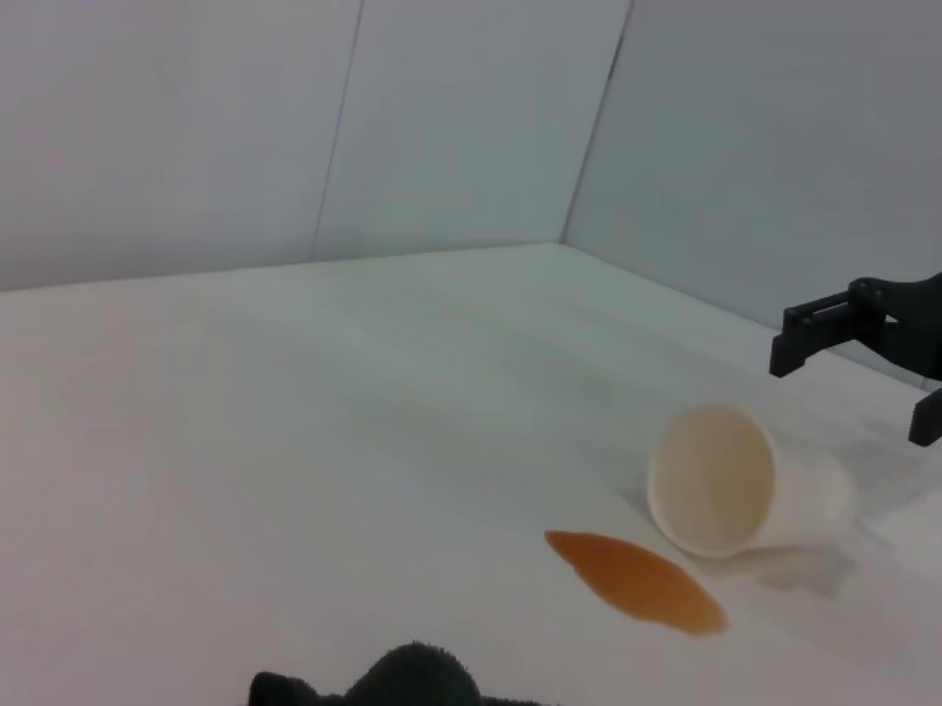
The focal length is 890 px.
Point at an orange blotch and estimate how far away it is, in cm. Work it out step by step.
Pixel: (636, 581)
Opposite edges: (547, 532), (724, 629)
Apparent size = √((724 - 547)² + (629 - 532)²) = 202 px
Actual size ≈ 8.2 cm
Depth = focal length · actual size / apparent size = 890 · 8.2 / 202 = 36.1 cm
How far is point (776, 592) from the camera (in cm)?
41.1
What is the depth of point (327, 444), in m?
0.413
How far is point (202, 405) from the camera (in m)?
0.414
